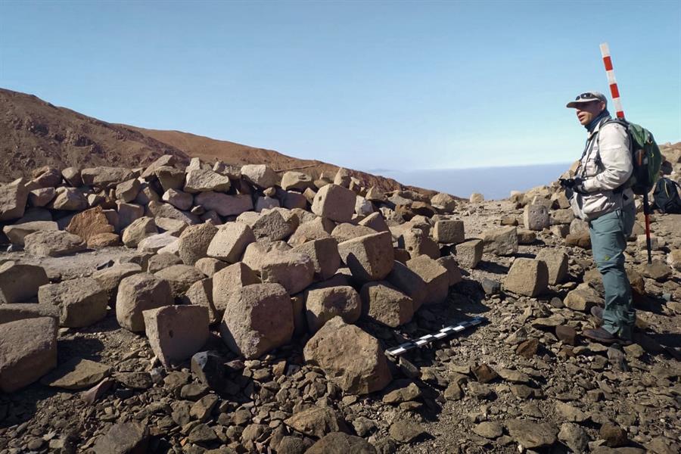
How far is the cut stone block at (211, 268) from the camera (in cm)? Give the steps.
Endpoints: (194, 266), (228, 265)
Physical size ≈ 35.2 cm
Apparent size = √((228 - 194)² + (266 - 265)²) = 34 px
Focal length ≈ 450 px
Depth = focal length · physical size / apparent size = 450 · 35.2 / 34 = 465.9 cm
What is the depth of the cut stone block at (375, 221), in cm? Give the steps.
Endpoints: (361, 220), (389, 230)
Physical size ≈ 38.7 cm
Apparent size = √((389 - 361)² + (230 - 220)²) = 30 px
Depth = focal length · physical size / apparent size = 450 · 38.7 / 30 = 580.5 cm
